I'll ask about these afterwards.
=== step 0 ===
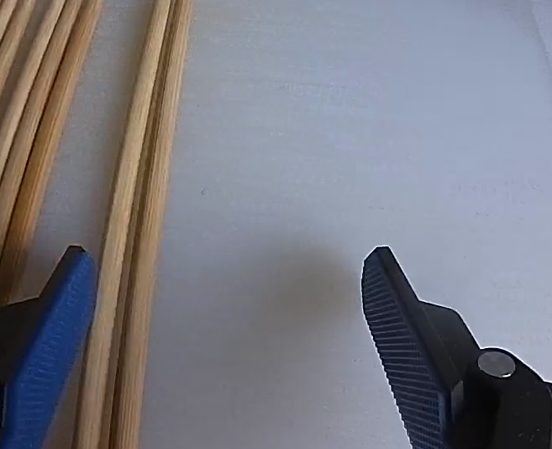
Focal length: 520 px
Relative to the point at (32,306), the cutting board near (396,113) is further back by 0.06 m.
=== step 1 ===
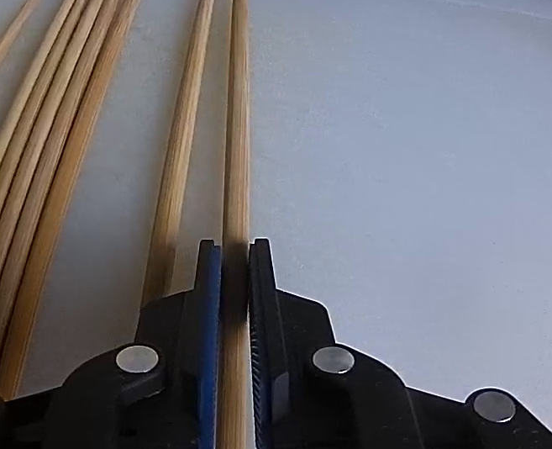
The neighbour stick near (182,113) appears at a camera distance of 0.16 m.
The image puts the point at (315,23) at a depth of 0.17 m.
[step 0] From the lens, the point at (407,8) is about 0.17 m away.
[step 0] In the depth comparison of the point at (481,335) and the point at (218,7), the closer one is the point at (481,335).
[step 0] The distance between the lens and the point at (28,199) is 0.14 m.
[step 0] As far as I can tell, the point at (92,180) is 0.14 m from the camera.
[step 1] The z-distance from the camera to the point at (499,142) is 0.15 m.
